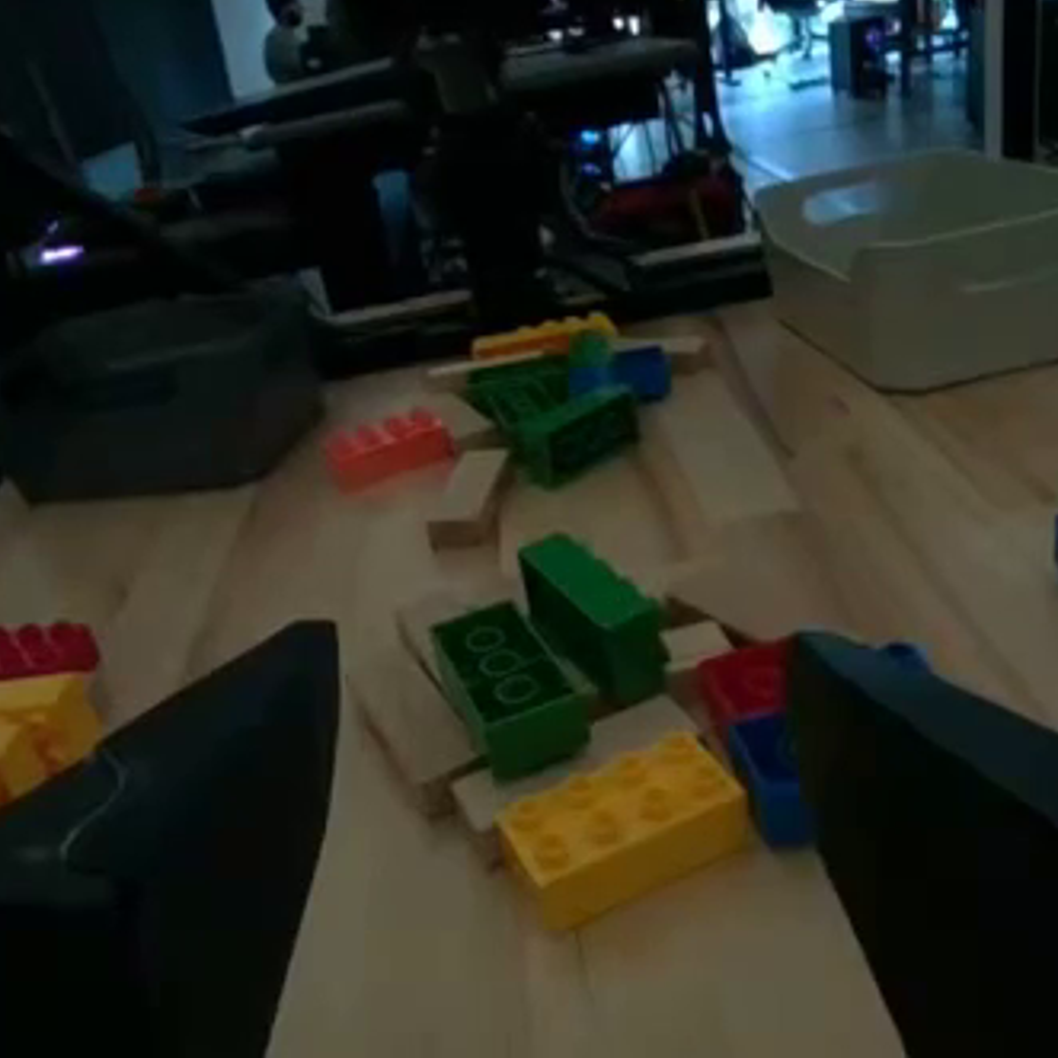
What's the spatial distance between the green brick at (519,704) and the small blue brick at (762,739)? In inches, please. Leave out the unit.
Answer:
2.8
I'd like to know the width of the green brick at (519,704). In inches, please. Leave out the unit.
Answer:
1.4
